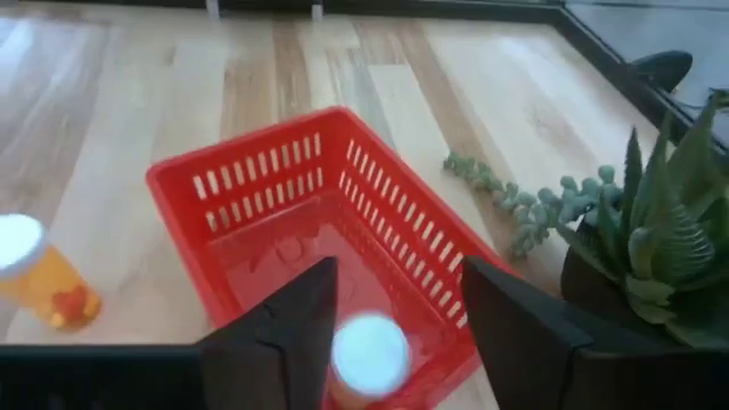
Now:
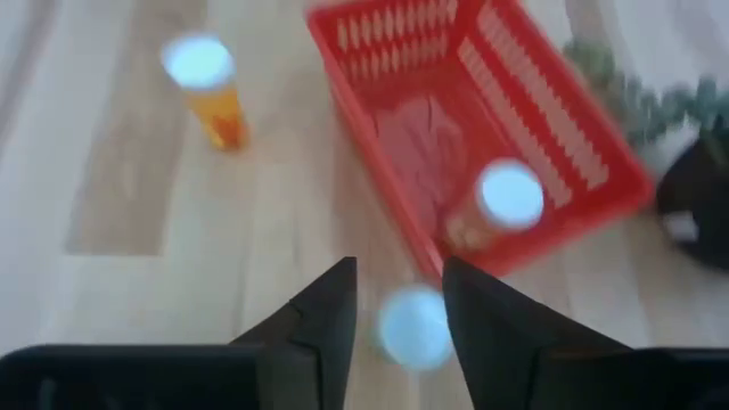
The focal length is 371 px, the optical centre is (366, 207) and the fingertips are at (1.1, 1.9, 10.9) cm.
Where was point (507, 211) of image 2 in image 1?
[363, 378]
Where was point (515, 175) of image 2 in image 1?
[376, 322]
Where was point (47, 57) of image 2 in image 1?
out of view
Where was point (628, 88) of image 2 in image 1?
[508, 193]
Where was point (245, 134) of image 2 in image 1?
[95, 306]
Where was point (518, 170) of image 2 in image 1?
[380, 314]
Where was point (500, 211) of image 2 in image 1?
[355, 379]
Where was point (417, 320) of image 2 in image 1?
out of view
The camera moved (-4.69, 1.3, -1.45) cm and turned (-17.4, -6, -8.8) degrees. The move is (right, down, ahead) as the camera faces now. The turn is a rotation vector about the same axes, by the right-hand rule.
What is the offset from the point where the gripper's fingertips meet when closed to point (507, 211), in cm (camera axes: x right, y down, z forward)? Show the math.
Same point in image 1: (363, 378)
Lens distortion: small
Without the rotation = (363, 378) rotated by (17.4, 6, 8.8) degrees = (385, 256)
Shift in x = 385 - 507 = -122 px
Pixels from centre = 385 - 366 = 19 px
Depth = (focal length * move right - pixels from centre * move ahead) / shift = (371 * (-4.69) - 19 * (-1.45)) / (-122) = (-1739.99 - (-27.55)) / (-122) = -1712.44 / (-122) = 14.0 cm
Right of the camera = (x - centre x) * depth / focal length = (507 - 366) * 14.0 / 371 = 5.3 cm
Down from the camera = (y - centre y) * depth / focal length = (211 - 207) * 14.0 / 371 = 0.2 cm
From the fingertips = (right, down, depth) - fingertips = (5.3, 0.2, 14.0) - (1.1, 1.9, 10.9) = (4.2, -1.7, 3.1) cm
Between the fingers? no
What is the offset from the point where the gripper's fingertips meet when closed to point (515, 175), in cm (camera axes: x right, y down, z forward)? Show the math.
Same point in image 1: (376, 322)
Lens distortion: small
Without the rotation = (376, 322) rotated by (17.4, 6, 8.8) degrees = (405, 210)
Shift in x = 405 - 515 = -110 px
Pixels from centre = 405 - 366 = 39 px
Depth = (focal length * move right - pixels from centre * move ahead) / shift = (371 * (-4.69) - 39 * (-1.45)) / (-110) = (-1739.99 - (-56.55)) / (-110) = -1683.44 / (-110) = 15.3 cm
Right of the camera = (x - centre x) * depth / focal length = (515 - 366) * 15.3 / 371 = 6.1 cm
Down from the camera = (y - centre y) * depth / focal length = (175 - 207) * 15.3 / 371 = -1.3 cm
From the fingertips = (right, down, depth) - fingertips = (6.1, -1.3, 15.3) - (1.1, 1.9, 10.9) = (5.0, -3.2, 4.4) cm
Between the fingers? no
